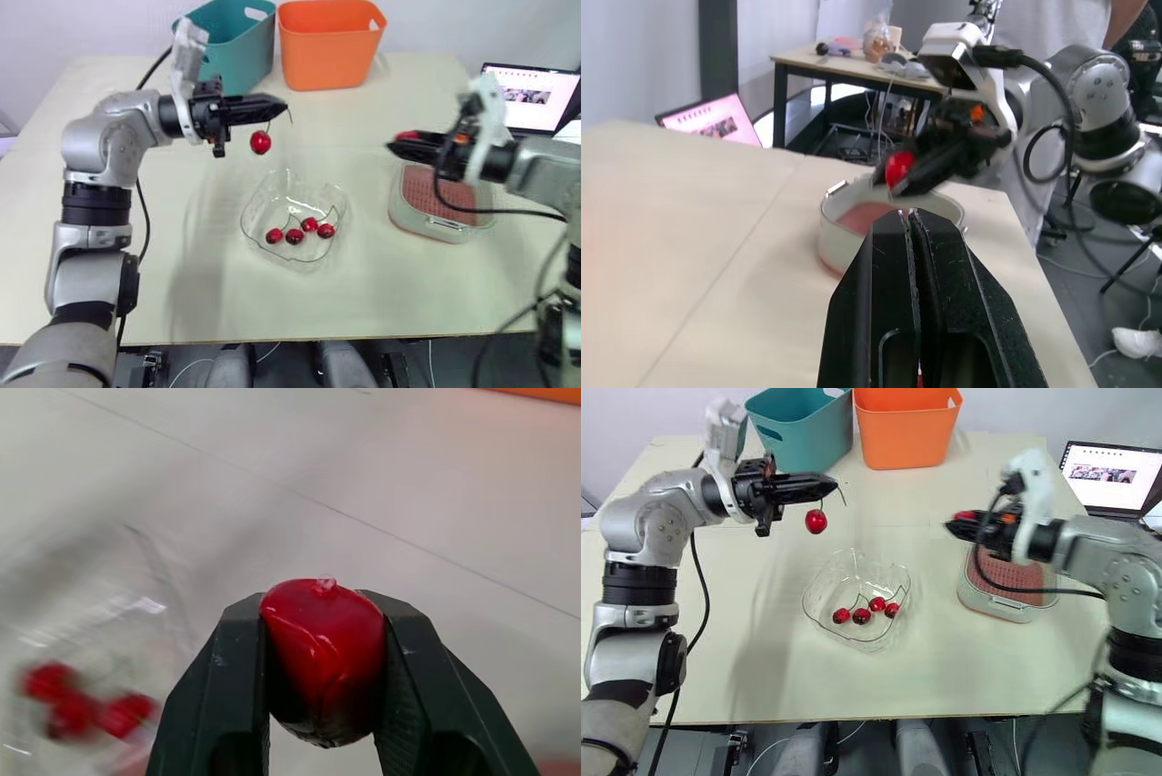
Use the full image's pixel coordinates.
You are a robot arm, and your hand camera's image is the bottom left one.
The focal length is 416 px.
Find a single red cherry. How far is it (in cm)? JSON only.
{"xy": [323, 660], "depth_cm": 6.7}
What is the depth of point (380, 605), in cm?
8.1
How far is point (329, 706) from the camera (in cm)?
6.9
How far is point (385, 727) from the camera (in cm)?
7.1
